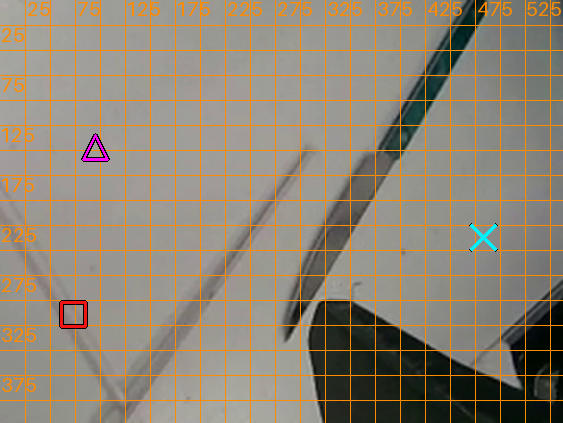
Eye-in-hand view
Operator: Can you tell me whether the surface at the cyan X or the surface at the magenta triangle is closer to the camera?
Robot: The surface at the magenta triangle
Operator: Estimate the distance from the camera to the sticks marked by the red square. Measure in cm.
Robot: Approx. 37.5 cm
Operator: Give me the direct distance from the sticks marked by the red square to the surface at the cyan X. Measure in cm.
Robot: Approx. 28.5 cm
